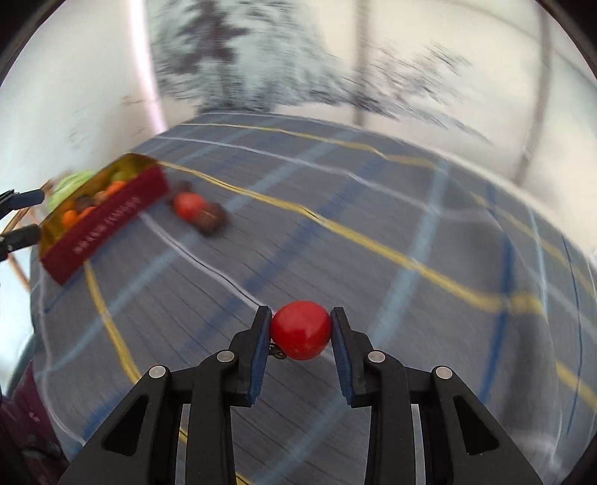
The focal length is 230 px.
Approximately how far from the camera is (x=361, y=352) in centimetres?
7.9

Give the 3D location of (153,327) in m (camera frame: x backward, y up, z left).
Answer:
(-0.147, -0.059, 0.115)

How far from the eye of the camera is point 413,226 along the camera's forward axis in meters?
0.216

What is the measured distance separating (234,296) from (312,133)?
1.224ft

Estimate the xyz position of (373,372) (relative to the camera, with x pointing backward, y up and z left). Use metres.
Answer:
(-0.069, -0.041, -0.026)

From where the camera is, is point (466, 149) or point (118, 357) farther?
point (466, 149)

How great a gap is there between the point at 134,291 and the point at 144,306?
2.4 centimetres

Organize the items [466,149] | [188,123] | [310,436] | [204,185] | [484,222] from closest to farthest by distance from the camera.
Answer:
[310,436], [484,222], [204,185], [466,149], [188,123]

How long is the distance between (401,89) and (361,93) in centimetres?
11.7

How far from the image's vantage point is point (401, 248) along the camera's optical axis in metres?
0.196

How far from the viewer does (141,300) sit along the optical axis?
16.3cm

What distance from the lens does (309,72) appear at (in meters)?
0.522

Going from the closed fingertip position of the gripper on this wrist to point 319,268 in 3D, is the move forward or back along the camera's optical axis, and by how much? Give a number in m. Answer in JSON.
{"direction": "forward", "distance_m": 0.054}

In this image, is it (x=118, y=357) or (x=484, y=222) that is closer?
(x=118, y=357)

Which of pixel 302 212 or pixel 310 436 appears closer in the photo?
pixel 310 436

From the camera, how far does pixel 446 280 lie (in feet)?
0.554

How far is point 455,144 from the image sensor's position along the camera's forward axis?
45.9 centimetres

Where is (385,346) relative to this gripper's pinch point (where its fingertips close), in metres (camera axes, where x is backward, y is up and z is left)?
(-0.008, -0.026, -0.057)

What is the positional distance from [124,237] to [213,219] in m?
0.134

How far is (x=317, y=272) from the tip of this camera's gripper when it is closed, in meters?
0.057

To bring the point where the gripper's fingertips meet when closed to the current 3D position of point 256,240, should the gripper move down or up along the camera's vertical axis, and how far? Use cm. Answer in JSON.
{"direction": "up", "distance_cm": 4.8}

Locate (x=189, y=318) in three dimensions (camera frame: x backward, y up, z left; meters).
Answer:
(-0.155, -0.049, 0.083)

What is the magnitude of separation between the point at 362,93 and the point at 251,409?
70.1 cm

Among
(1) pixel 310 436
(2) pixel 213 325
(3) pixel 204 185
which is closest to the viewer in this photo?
(1) pixel 310 436

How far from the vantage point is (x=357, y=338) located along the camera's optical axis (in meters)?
0.087

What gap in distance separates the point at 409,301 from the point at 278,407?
12.0 centimetres

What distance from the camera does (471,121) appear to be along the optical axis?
388 mm
